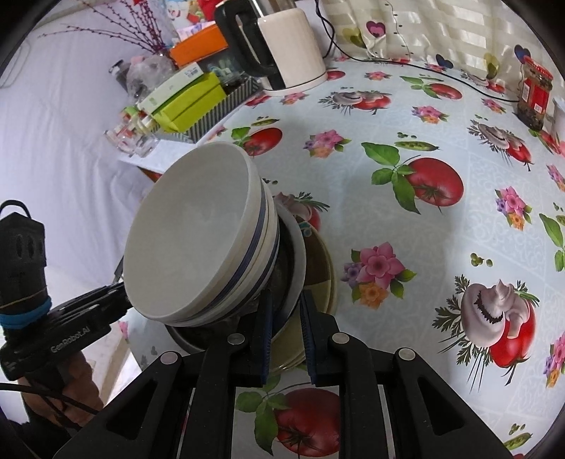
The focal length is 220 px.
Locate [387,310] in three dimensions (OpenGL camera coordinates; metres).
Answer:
(0.082, -0.054, -0.148)

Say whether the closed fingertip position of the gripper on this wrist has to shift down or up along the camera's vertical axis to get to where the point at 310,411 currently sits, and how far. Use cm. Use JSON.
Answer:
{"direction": "down", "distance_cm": 9.8}

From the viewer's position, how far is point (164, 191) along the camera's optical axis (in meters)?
0.143

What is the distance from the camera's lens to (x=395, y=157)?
20.7cm

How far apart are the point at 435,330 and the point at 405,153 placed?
187mm

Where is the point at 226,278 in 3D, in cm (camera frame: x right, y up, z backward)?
(-2.5, -1.7, -9.5)

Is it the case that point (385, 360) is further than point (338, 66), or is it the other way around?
point (338, 66)

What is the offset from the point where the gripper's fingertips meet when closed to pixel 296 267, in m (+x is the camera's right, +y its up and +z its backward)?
(0.008, 0.020, 0.000)

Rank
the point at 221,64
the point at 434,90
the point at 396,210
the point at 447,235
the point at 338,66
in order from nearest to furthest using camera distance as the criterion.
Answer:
the point at 447,235
the point at 396,210
the point at 434,90
the point at 338,66
the point at 221,64

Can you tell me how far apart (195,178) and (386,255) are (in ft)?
0.529

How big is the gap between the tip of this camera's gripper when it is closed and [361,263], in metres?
0.081

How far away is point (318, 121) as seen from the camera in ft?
0.929

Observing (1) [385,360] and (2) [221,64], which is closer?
(1) [385,360]

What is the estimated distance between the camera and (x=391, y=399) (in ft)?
0.177

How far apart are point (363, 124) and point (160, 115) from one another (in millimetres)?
435

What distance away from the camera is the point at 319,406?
0.430 ft

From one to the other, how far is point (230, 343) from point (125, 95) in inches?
44.26

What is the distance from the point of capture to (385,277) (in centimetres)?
16.0

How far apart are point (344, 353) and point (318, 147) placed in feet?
0.811

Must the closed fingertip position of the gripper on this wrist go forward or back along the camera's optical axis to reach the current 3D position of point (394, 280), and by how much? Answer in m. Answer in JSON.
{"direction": "forward", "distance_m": 0.027}

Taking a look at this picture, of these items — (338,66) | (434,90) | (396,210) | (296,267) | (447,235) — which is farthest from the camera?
(338,66)

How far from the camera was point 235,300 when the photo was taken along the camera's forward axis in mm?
107

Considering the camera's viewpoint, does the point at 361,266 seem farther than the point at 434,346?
Yes

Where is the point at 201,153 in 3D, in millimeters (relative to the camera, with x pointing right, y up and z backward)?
(-54, 58, -130)

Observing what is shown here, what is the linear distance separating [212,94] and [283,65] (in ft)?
0.610

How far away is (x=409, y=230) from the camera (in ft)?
0.552

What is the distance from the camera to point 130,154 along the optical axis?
0.646 meters
